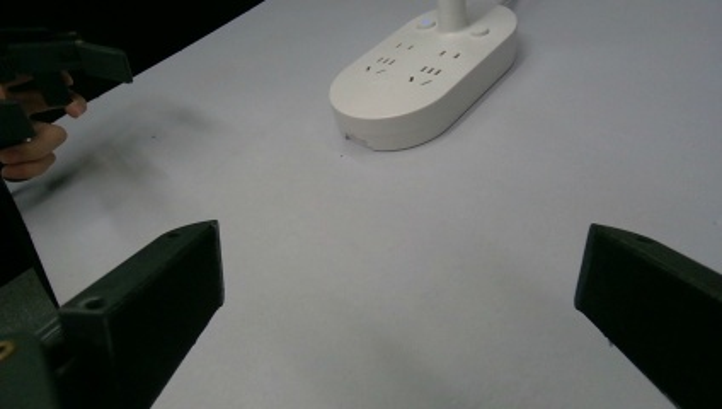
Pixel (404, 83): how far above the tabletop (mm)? approximately 30 mm
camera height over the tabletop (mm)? approximately 176 mm
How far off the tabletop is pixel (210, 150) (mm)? approximately 0 mm
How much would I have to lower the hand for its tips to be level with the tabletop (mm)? approximately 88 mm
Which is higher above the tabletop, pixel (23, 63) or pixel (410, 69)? pixel (23, 63)
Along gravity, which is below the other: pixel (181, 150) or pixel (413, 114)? pixel (181, 150)
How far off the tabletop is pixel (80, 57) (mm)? approximately 96 mm
